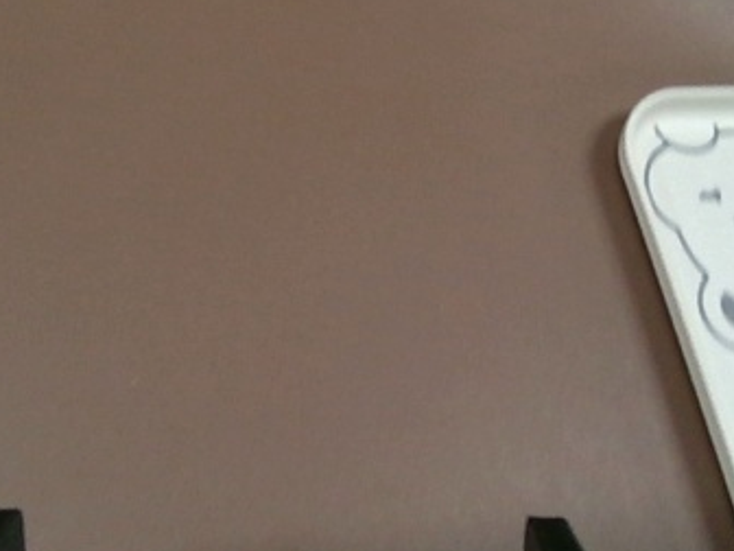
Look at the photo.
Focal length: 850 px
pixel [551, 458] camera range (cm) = 30
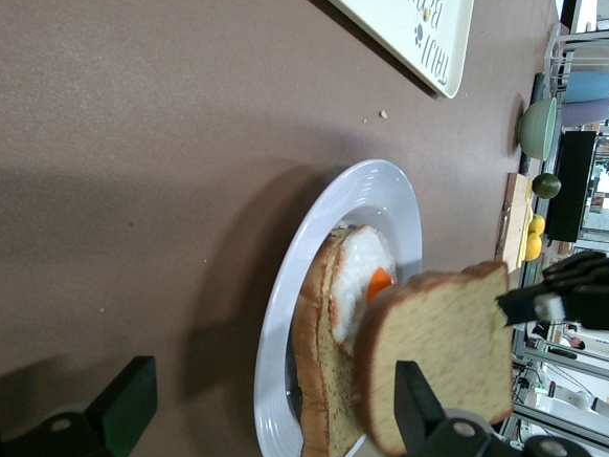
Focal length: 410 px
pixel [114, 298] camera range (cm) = 16
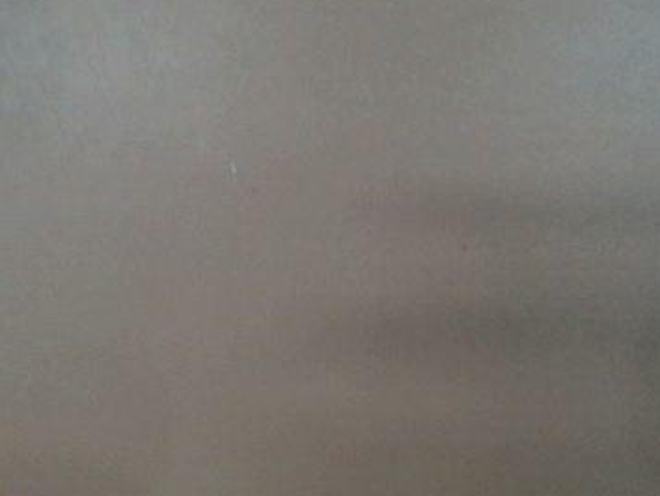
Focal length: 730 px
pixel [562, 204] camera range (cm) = 57
